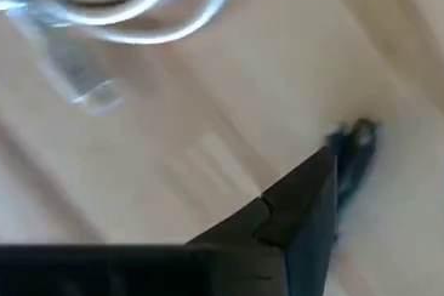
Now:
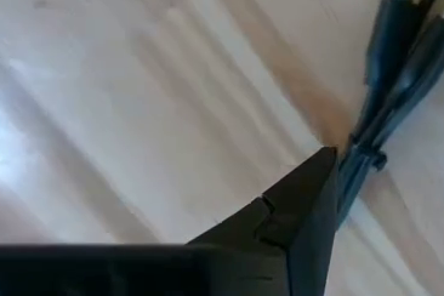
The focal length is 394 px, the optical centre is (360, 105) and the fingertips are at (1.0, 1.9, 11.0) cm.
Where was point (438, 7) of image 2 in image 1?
[358, 138]
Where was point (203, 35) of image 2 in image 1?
[211, 165]
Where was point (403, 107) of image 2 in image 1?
[346, 202]
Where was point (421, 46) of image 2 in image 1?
[352, 162]
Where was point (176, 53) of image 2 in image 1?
[192, 178]
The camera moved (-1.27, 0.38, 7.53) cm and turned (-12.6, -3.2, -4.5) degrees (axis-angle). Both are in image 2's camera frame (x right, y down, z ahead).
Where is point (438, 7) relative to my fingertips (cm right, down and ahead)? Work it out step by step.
Match in image 1: (358, 138)
Lens distortion: small
Corrected for the turn = (358, 138) rotated by (12.6, 3.2, 4.5) degrees = (381, 52)
Parallax in x = 381 - 438 = -57 px
Pixels from centre = 381 - 360 = 21 px
Depth = (focal length × move right - pixels from centre × move ahead) / parallax = (394 × (-1.27) - 21 × 7.53) / (-57) = (-500.38 - 158.13) / (-57) = -658.51 / (-57) = 11.6 cm
Right of the camera = (x - centre x) × depth / focal length = (438 - 360) × 11.6 / 394 = 2.3 cm
Down from the camera = (y - centre y) × depth / focal length = (7 - 105) × 11.6 / 394 = -2.9 cm
From the fingertips = (right, down, depth) - fingertips = (2.3, -2.9, 11.6) - (1.0, 1.9, 11.0) = (1.3, -4.8, 0.6) cm
Is that point where the fingertips would close? no
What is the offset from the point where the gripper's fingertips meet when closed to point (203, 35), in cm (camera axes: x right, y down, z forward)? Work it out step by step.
Match in image 1: (211, 165)
Lens distortion: small
Corrected for the turn = (211, 165) rotated by (12.6, 3.2, 4.5) degrees = (236, 67)
Parallax in x = 236 - 203 = 33 px
Pixels from centre = 236 - 360 = -124 px
Depth = (focal length × move right - pixels from centre × move ahead) / parallax = (394 × (-1.27) - (-124) × 7.53) / 33 = (-500.38 - (-933.72)) / 33 = 433.34 / 33 = 13.1 cm
Right of the camera = (x - centre x) × depth / focal length = (203 - 360) × 13.1 / 394 = -5.2 cm
Down from the camera = (y - centre y) × depth / focal length = (35 - 105) × 13.1 / 394 = -2.3 cm
From the fingertips = (right, down, depth) - fingertips = (-5.2, -2.3, 13.1) - (1.0, 1.9, 11.0) = (-6.2, -4.2, 2.1) cm
Is that point where the fingertips would close? no
